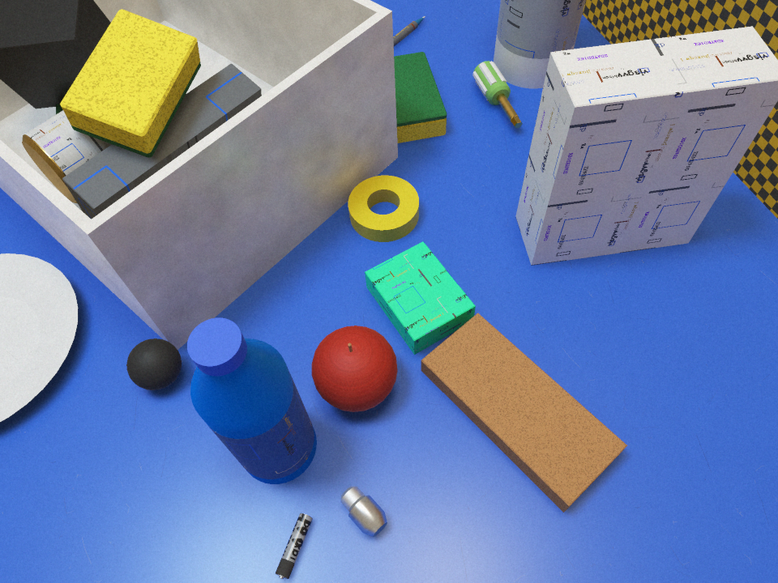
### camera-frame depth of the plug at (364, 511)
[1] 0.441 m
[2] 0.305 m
[1] 0.441 m

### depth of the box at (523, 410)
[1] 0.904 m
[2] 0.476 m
[2] 0.476 m

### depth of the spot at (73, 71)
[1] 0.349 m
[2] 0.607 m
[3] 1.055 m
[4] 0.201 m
[2] 0.607 m

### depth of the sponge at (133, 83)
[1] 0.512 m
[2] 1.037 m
[1] 0.512 m

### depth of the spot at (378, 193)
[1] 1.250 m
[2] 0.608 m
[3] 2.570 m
[2] 0.608 m

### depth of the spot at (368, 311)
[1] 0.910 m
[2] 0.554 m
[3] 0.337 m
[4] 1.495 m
[2] 0.554 m

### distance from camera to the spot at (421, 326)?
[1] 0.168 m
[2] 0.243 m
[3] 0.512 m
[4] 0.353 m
[3] 0.512 m

